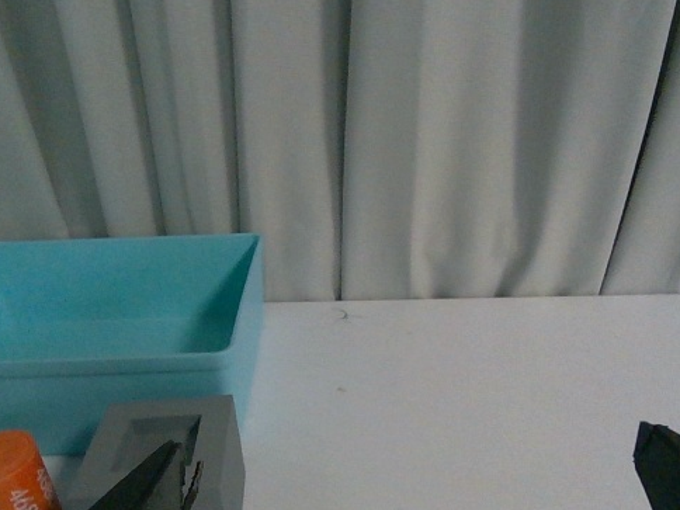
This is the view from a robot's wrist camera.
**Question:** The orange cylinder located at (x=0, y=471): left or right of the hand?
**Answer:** Hmm, left.

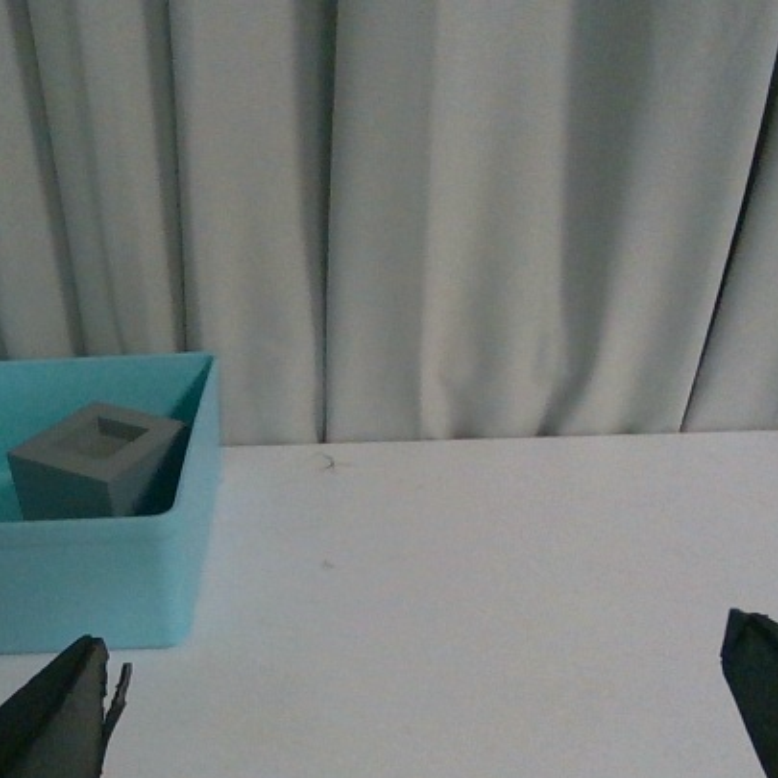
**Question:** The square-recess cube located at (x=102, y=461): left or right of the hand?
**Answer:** Hmm, left.

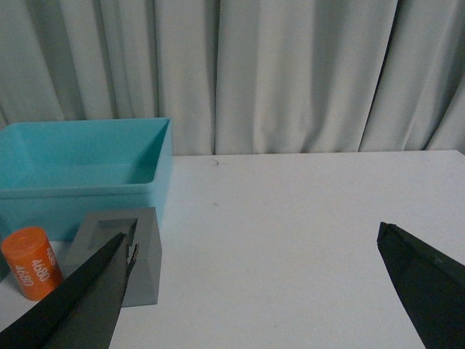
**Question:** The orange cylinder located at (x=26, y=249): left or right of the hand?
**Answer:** Hmm, left.

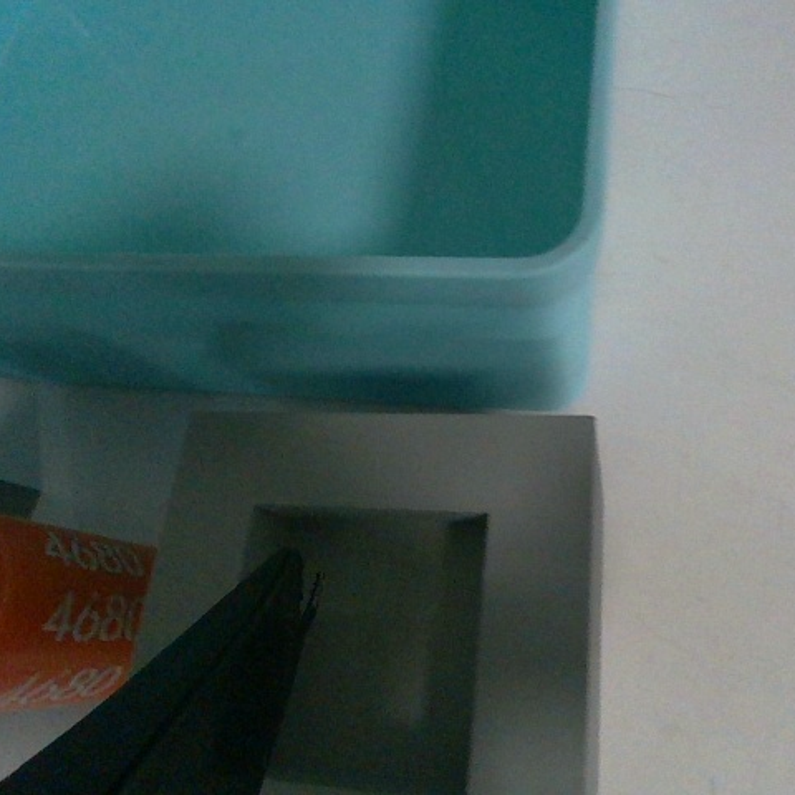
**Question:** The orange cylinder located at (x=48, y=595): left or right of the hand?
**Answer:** Hmm, left.

